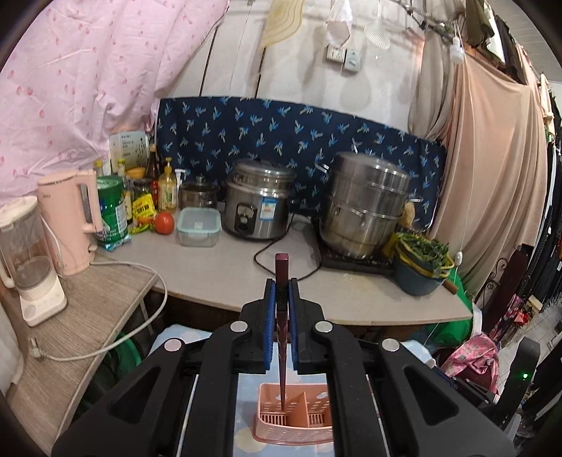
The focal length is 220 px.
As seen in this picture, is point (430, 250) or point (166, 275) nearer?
point (166, 275)

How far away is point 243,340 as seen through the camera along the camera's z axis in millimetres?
72

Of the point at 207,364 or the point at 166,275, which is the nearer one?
the point at 207,364

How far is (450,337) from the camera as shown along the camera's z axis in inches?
25.50

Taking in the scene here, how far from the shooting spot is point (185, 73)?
0.828 metres

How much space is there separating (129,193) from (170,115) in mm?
457

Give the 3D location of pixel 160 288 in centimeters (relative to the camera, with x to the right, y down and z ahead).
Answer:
(-29.4, 14.7, 45.2)

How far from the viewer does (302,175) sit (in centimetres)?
95.7

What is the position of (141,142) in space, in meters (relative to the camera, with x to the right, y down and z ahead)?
(-0.658, -0.402, 0.799)

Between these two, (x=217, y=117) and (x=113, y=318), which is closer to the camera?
(x=113, y=318)

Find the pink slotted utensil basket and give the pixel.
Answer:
(278, 438)

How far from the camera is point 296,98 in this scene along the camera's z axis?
90.2 centimetres

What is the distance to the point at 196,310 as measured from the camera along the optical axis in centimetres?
52.4

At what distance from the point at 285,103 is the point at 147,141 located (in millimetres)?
696

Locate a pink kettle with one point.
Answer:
(70, 218)

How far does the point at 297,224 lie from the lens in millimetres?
996

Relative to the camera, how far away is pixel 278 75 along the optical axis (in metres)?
0.854

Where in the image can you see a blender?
(32,260)

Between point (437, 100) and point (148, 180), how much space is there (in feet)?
4.535

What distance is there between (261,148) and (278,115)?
0.168 meters

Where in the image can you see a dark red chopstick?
(281,316)
